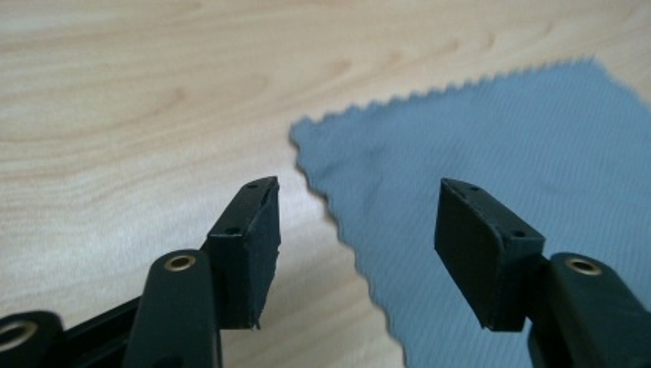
Q1. which is nearer, the cloth at (493, 138) or the point at (297, 238)
A1. The point at (297, 238)

Q2. i need the depth for the point at (393, 146)
A2. Approximately 6.8 in

Q3. in the picture how much farther away the point at (605, 124) is than the point at (380, 247)
A3. Approximately 2.8 in

Q4. How far is the point at (429, 77) from me, looking through this camera?
A4. Approximately 8.0 in

Q5. Next, the distance between the cloth at (493, 138) and the point at (380, 247).
A5. Approximately 3.9 in

Q6. is the point at (315, 266) further away than 3.1 in from cam
Answer yes or no.
A6. Yes

Q7. the point at (518, 184) further than 4 in from cam
Answer yes or no.
A7. Yes

